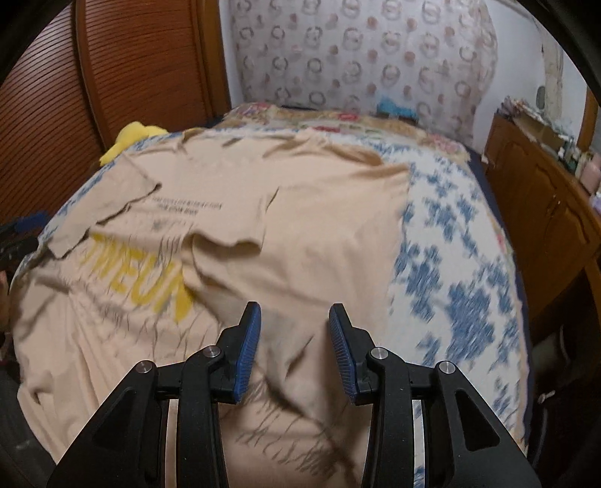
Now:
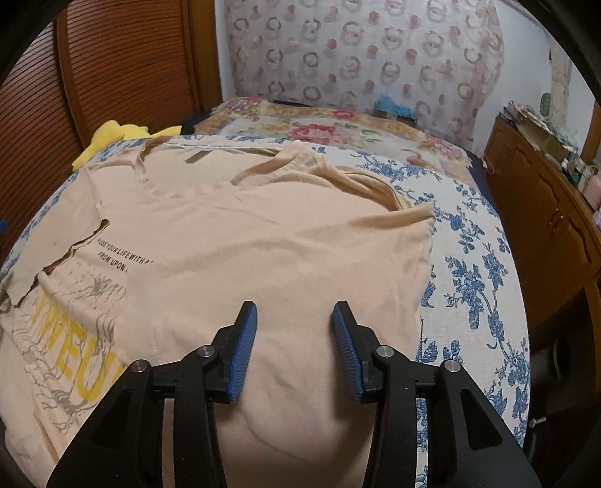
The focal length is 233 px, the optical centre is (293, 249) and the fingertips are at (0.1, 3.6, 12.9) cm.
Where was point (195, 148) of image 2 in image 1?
[228, 136]
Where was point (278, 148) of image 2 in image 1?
[295, 135]
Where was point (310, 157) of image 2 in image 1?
[320, 139]
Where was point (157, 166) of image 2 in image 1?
[197, 150]
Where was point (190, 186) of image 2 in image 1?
[229, 160]
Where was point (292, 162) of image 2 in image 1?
[307, 142]
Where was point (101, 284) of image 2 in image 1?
[160, 223]
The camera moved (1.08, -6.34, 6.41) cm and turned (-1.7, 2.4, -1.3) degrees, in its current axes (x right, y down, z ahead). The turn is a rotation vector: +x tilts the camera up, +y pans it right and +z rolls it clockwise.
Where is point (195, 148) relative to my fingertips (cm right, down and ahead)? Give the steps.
Match in image 1: (228, 136)
Lens distortion: too large to triangulate
Depth: about 26.2 cm
Right of the camera: about -12.7 cm
Down from the camera: about -13.1 cm
From the fingertips = (right, down, depth) - fingertips = (-12.7, -13.1, 26.2) - (0.1, 3.6, 12.9) = (-12.8, -16.7, 13.3) cm
Would closing now pinch that exact spot? no
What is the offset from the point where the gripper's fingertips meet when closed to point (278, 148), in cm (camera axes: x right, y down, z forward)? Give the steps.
Match in image 1: (295, 135)
Lens distortion: too large to triangulate
Depth: about 23.9 cm
Right of the camera: about -1.7 cm
Down from the camera: about -11.1 cm
From the fingertips = (right, down, depth) - fingertips = (-1.7, -11.1, 23.9) - (0.1, 3.6, 12.9) = (-1.8, -14.7, 11.0) cm
Would closing now pinch that exact spot? no
